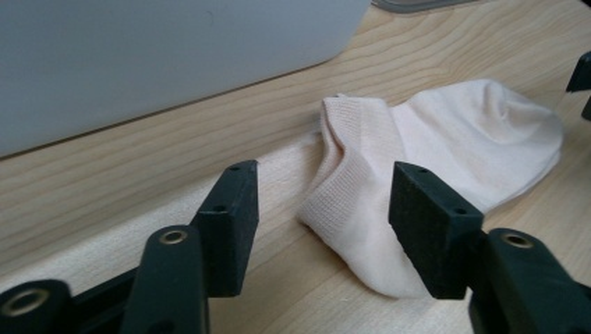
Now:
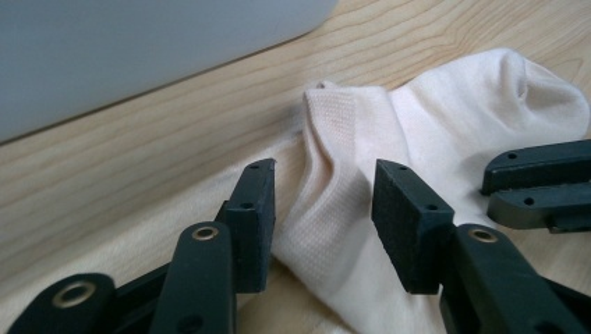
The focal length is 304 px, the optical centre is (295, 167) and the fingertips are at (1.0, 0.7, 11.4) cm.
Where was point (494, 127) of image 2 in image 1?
[481, 136]
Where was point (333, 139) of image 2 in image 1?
[344, 134]
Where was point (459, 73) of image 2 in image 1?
[449, 94]
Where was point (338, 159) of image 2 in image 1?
[348, 145]
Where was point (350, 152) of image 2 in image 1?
[357, 145]
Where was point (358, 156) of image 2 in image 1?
[364, 149]
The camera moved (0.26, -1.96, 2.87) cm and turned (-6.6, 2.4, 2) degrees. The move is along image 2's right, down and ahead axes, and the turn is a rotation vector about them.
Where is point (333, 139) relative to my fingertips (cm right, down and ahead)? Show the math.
Match in image 1: (344, 134)
Lens distortion: small
Without the rotation = (344, 134) rotated by (6.6, -2.4, -2) degrees = (330, 97)
Shift in y = 97 - 139 = -42 px
Pixels from centre = 97 - 167 = -70 px
Depth = (focal length * move down - pixels from centre * move ahead) / shift = (304 * (-1.96) - (-70) * 2.87) / (-42) = (-595.84 - (-200.9)) / (-42) = -394.94 / (-42) = 9.4 cm
Right of the camera = (x - centre x) * depth / focal length = (333 - 295) * 9.4 / 304 = 1.2 cm
Down from the camera = (y - centre y) * depth / focal length = (139 - 167) * 9.4 / 304 = -0.9 cm
From the fingertips = (right, down, depth) - fingertips = (1.2, -0.9, 9.4) - (1.0, 0.7, 11.4) = (0.2, -1.6, -2.0) cm
Between the fingers? no
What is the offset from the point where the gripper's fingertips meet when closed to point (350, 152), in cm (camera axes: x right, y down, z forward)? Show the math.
Match in image 1: (357, 145)
Lens distortion: small
Without the rotation = (357, 145) rotated by (6.6, -2.4, -2) degrees = (343, 108)
Shift in y = 108 - 152 = -44 px
Pixels from centre = 108 - 167 = -59 px
Depth = (focal length * move down - pixels from centre * move ahead) / shift = (304 * (-1.96) - (-59) * 2.87) / (-44) = (-595.84 - (-169.33)) / (-44) = -426.51 / (-44) = 9.7 cm
Right of the camera = (x - centre x) * depth / focal length = (350 - 295) * 9.7 / 304 = 1.8 cm
Down from the camera = (y - centre y) * depth / focal length = (152 - 167) * 9.7 / 304 = -0.5 cm
From the fingertips = (right, down, depth) - fingertips = (1.8, -0.5, 9.7) - (1.0, 0.7, 11.4) = (0.8, -1.2, -1.7) cm
Between the fingers? maybe
